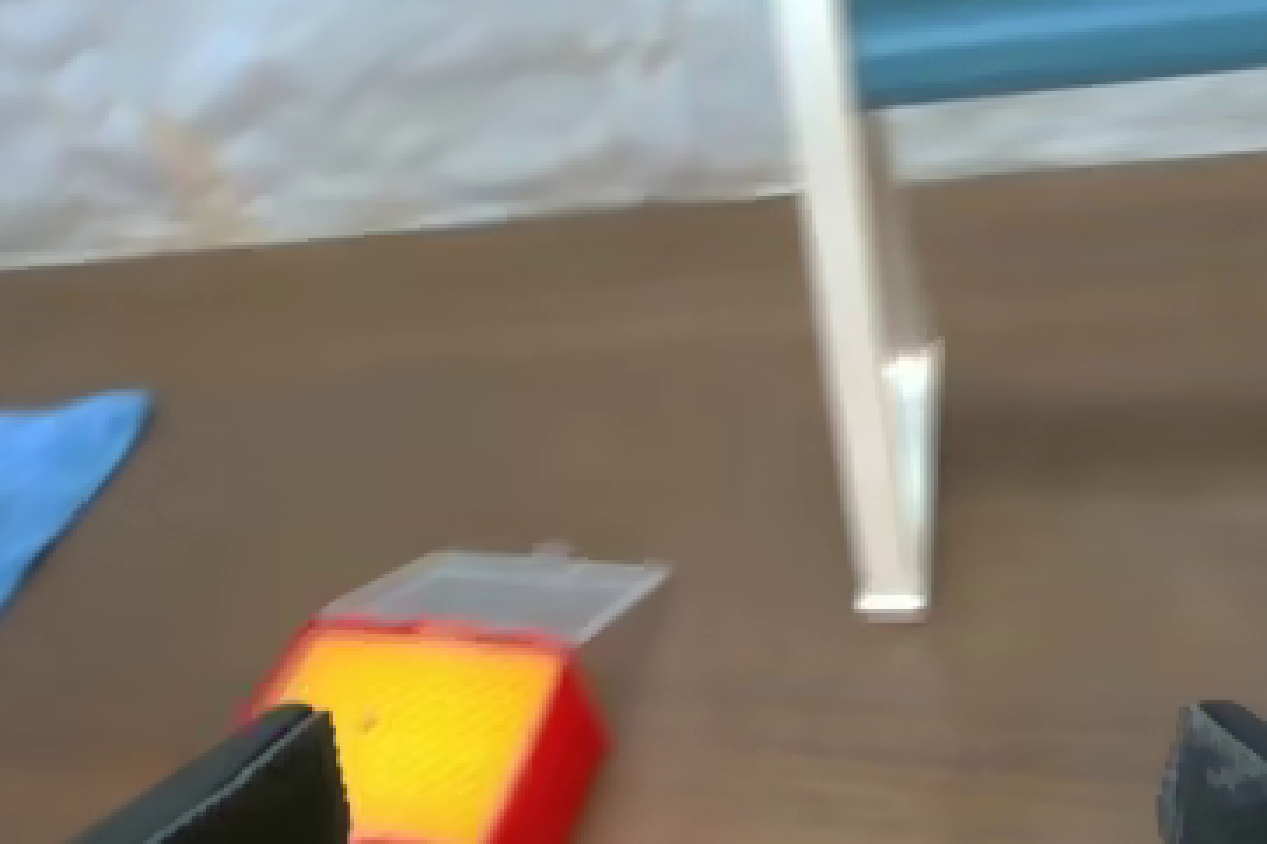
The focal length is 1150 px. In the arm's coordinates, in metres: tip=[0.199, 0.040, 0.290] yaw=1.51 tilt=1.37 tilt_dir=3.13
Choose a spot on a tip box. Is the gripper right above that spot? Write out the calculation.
Tip box: pixel (435, 730)
Going straight down, the gripper lands: below the image
Gap right in the image ≈ -0.176 m
Gap up in the image ≈ 0.172 m
Image right, in the arm's axes = (cos(yaw), sin(yaw)) = (cos(1.51), sin(1.51)) = (0.061, 0.998)
Image up, in the arm's axes = (-sin(yaw), cos(yaw)) = (-0.998, 0.061)
Move = gap right · image right + gap up · image up = -0.176 · (0.061, 0.998) + 0.172 · (-0.998, 0.061) = (-0.182, -0.165) m
Goal = tip + move = (0.199, 0.040) + (-0.182, -0.165) = (0.017, -0.125) m
Distance to move = √((-0.182)² + (-0.165)²) = 0.246 m
Lined up (within 0.02 m)? 0.246 ≥ 0.02, so no
